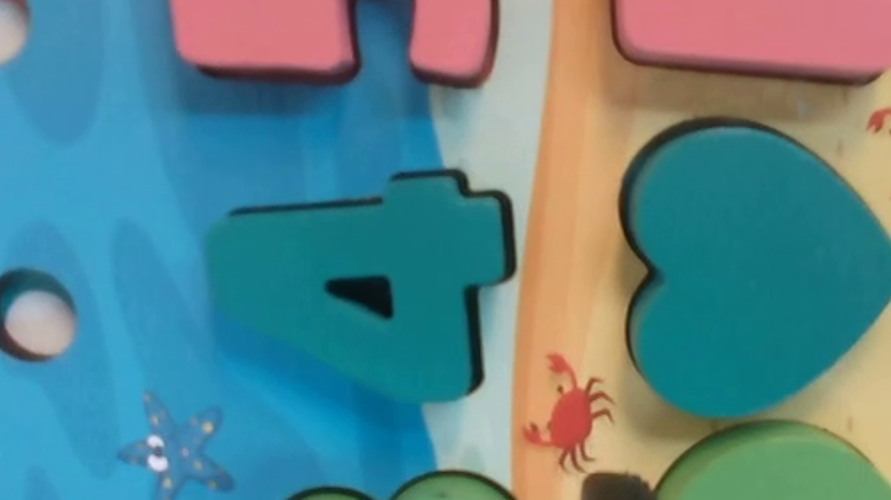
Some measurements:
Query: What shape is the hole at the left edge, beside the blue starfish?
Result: The hole is round.
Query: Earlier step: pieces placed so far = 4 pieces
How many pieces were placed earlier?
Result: 4 pieces
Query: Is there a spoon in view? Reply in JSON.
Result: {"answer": "no"}
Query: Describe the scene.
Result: This is a close-up of a colorful puzzle board with a printed beach and sea background. Chunky teal, pink and green pieces sit on it. Printed sea creatures decorate the board, and round holes are visible on the left.
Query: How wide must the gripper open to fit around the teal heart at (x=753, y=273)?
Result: ~36 millimetres
